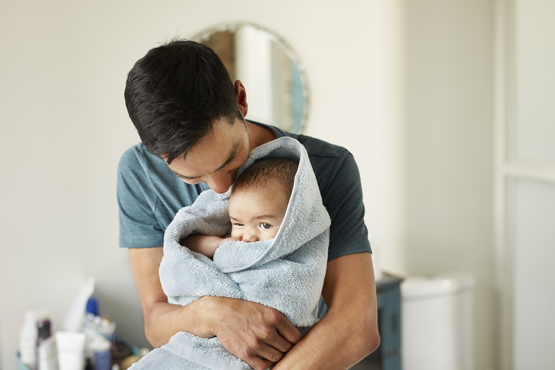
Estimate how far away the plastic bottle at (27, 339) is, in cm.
162.7
